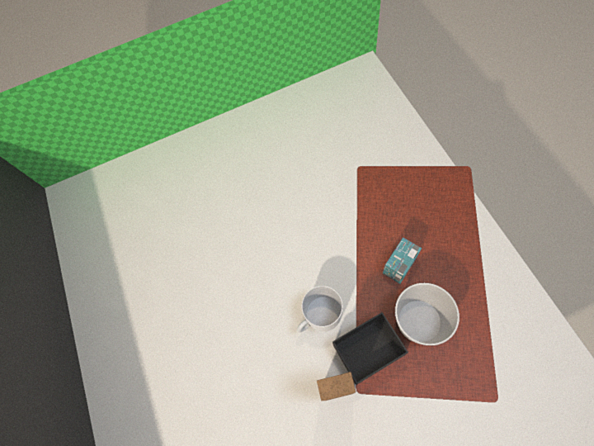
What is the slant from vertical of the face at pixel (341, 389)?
Approximately 90 degrees.

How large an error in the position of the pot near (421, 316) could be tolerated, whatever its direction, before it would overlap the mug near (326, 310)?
Approximately 10.8 cm.

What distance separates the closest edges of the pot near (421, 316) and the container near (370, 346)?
Approximately 1.2 cm.

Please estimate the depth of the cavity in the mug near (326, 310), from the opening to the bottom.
Approximately 8.4 cm.

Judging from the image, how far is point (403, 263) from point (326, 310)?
Approximately 20.7 cm.

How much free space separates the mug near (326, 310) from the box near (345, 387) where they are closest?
Approximately 10.4 cm.

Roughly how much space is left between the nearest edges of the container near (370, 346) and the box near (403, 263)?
Approximately 9.3 cm.

